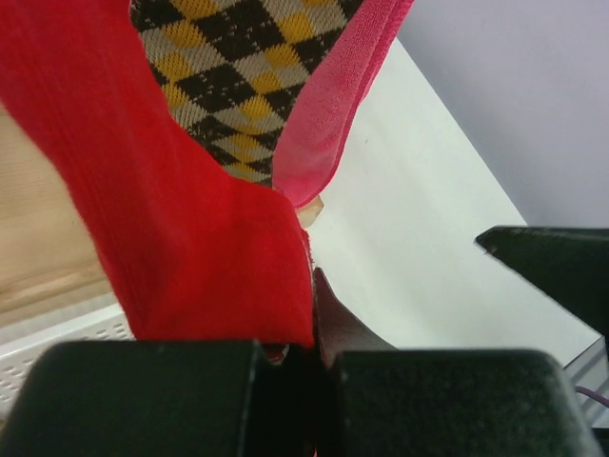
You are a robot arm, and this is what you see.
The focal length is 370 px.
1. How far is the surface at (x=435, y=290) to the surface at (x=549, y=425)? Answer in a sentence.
The surface at (x=435, y=290) and the surface at (x=549, y=425) sit about 46.4 cm from each other.
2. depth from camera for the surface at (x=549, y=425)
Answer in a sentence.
The camera is separated from the surface at (x=549, y=425) by 3.0 cm.
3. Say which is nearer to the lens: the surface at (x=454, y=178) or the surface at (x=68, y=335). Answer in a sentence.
Checking the surface at (x=454, y=178) against the surface at (x=68, y=335), the one with less depth is the surface at (x=68, y=335).
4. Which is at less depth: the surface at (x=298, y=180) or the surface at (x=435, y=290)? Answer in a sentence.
For the surface at (x=298, y=180) versus the surface at (x=435, y=290), closer to the camera is the surface at (x=298, y=180).
